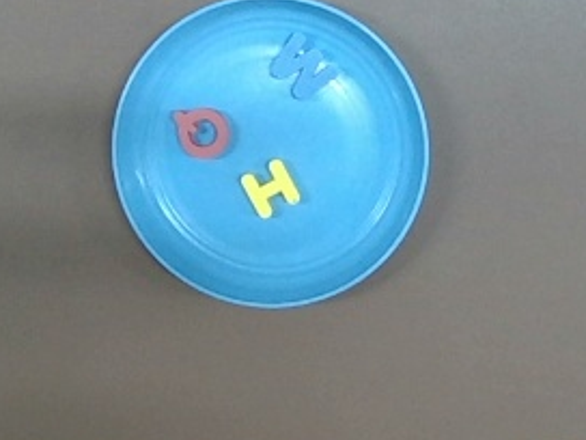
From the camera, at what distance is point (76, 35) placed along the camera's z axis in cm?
53.5

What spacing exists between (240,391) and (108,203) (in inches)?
6.12

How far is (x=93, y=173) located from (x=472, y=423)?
307 mm

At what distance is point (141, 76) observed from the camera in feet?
1.701

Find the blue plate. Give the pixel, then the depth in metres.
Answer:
(360, 210), 0.541 metres

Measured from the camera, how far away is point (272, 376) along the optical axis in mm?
579

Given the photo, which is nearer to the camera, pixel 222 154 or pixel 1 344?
pixel 222 154

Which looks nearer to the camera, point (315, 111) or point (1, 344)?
point (315, 111)

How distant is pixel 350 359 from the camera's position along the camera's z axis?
0.573 meters

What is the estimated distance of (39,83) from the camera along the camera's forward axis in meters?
0.543

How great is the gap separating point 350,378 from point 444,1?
0.259 meters

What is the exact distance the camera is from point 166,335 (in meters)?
0.577

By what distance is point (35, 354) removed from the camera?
585 millimetres

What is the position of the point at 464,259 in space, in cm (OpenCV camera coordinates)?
(11.4, 2.6, 55.3)

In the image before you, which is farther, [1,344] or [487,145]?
[1,344]

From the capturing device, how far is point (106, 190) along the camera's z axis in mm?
556

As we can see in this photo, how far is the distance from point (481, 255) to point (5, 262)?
1.042 feet

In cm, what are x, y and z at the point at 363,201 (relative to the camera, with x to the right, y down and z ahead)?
(4.6, -1.3, 54.0)
